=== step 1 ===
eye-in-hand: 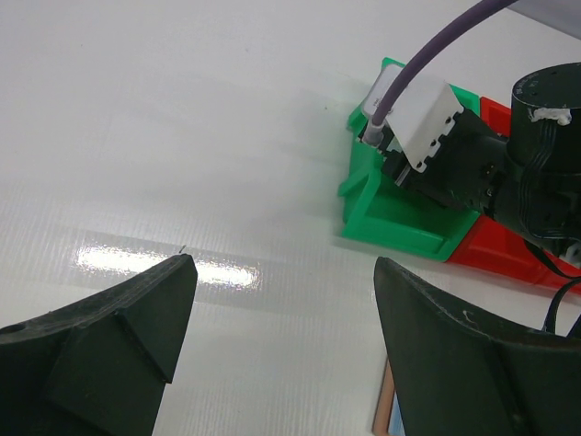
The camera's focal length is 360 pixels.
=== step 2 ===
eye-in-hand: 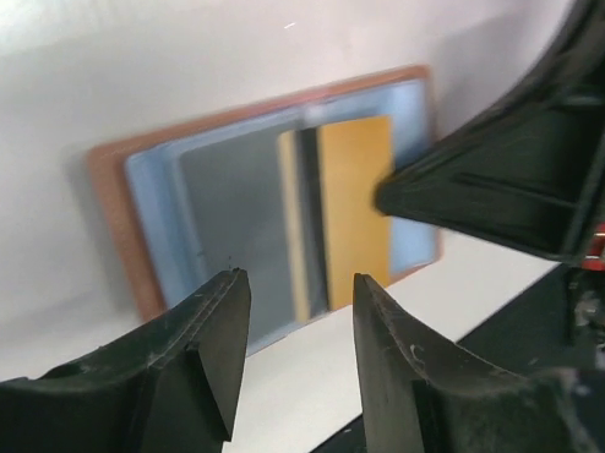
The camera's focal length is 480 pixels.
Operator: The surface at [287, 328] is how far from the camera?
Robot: ~8.6 inches
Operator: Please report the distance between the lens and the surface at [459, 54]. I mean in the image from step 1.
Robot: ~20.5 inches
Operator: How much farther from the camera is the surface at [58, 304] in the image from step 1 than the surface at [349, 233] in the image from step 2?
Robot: 3.2 inches
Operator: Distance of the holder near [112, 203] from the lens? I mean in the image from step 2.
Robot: ~6.6 inches
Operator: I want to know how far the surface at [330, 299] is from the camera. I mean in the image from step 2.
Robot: ~8.8 inches
